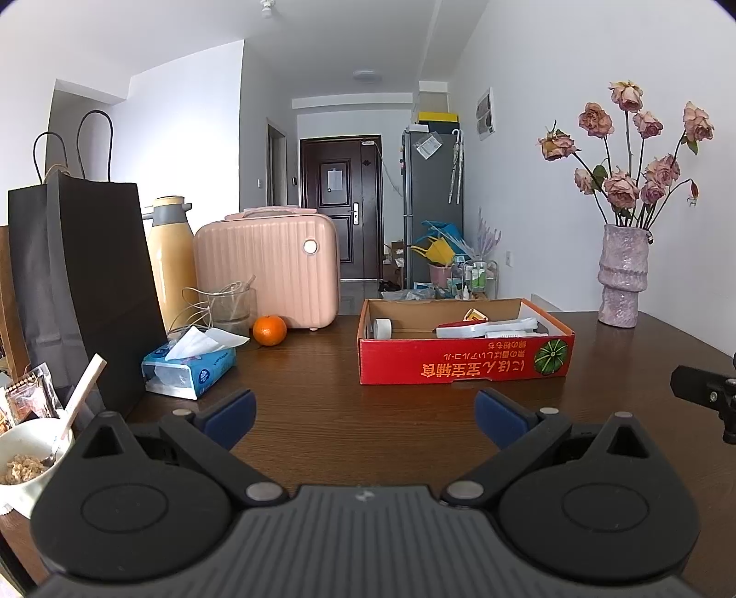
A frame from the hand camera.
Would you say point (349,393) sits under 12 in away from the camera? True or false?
False

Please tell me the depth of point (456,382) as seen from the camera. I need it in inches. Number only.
19.0

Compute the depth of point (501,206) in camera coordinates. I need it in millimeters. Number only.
2110

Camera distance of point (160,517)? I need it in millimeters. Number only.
45

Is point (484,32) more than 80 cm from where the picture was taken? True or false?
True

